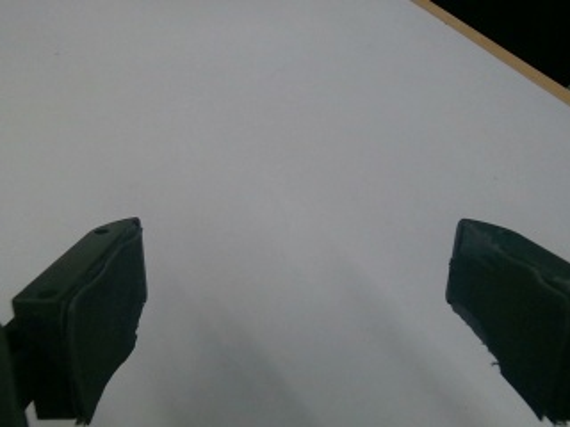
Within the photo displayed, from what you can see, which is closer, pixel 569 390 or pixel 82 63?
pixel 569 390

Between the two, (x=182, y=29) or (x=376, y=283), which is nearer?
(x=376, y=283)

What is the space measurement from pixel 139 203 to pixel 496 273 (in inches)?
5.19

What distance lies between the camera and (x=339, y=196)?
0.645ft

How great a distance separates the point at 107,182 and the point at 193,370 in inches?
3.44

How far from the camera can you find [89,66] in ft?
0.671

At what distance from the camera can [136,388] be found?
0.118 metres

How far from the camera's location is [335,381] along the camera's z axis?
0.138 meters

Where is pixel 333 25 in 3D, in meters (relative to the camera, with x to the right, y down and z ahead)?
(0.040, -0.154, 0.320)

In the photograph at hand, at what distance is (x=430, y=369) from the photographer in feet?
0.500

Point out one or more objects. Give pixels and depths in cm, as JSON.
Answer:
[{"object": "counter", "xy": [243, 134], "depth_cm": 20.5}]

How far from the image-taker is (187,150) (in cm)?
18.7

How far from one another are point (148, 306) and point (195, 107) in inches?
4.61

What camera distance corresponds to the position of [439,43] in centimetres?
35.6

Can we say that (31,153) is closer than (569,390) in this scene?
No

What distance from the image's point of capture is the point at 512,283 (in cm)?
7.7

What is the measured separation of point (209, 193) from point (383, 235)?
0.085 metres

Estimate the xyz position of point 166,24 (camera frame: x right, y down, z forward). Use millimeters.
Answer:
(-79, -126, 252)
